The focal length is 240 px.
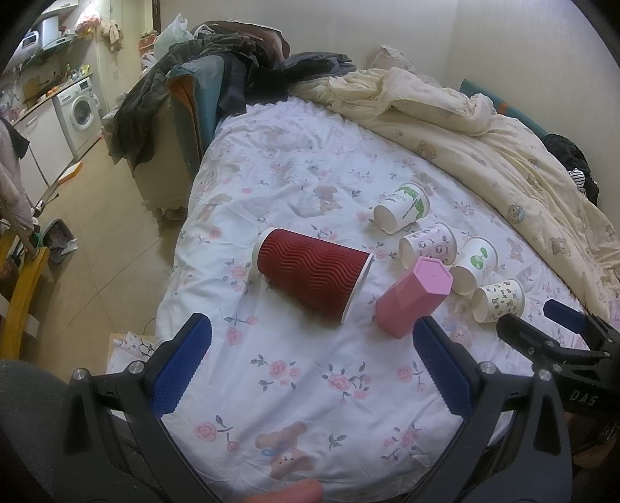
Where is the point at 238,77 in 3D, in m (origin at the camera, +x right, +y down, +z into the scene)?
(-0.253, -0.595, 0.645)

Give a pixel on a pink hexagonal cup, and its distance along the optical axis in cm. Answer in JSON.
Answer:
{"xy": [413, 297], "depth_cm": 22.7}

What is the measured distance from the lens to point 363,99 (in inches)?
24.72

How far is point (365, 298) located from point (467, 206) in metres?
0.35

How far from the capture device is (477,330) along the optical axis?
0.28m

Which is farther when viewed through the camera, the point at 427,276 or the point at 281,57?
the point at 281,57

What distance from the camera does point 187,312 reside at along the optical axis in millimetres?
235

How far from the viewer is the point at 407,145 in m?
0.57

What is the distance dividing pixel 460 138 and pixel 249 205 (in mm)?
607

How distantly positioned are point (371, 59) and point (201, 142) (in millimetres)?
1480

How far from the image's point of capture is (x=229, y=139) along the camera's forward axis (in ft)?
1.62

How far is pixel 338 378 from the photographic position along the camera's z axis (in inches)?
9.11

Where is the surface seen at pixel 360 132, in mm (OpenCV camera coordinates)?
(141, -332, 618)

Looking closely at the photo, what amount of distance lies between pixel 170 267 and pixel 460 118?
3.701ft

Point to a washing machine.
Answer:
(80, 110)

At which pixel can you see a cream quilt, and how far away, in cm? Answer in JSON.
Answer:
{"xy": [465, 116], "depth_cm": 50.0}

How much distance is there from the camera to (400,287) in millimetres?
242

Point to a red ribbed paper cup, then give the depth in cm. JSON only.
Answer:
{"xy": [313, 273], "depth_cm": 24.5}

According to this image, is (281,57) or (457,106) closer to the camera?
(457,106)

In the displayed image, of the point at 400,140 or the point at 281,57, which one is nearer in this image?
the point at 400,140

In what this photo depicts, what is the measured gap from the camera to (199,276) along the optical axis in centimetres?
26.2
